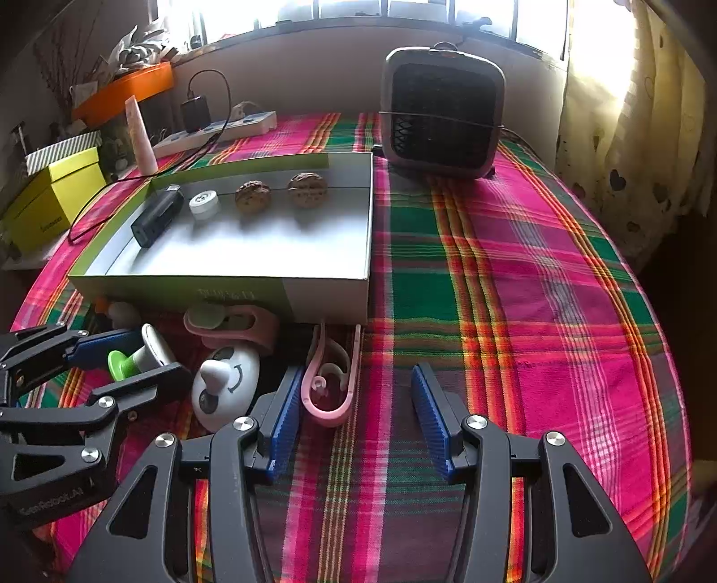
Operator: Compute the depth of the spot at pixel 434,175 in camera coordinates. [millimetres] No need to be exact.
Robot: 248
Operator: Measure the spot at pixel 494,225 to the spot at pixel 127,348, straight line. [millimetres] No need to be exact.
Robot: 273
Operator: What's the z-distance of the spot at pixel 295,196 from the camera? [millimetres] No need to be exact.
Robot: 196
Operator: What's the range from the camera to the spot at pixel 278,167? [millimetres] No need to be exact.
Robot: 215
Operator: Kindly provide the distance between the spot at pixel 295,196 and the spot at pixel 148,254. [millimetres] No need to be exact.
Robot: 139
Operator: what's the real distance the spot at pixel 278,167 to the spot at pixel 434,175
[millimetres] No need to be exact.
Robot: 150
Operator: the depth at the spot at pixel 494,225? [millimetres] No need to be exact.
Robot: 200
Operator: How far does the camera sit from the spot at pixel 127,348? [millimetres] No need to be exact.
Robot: 115
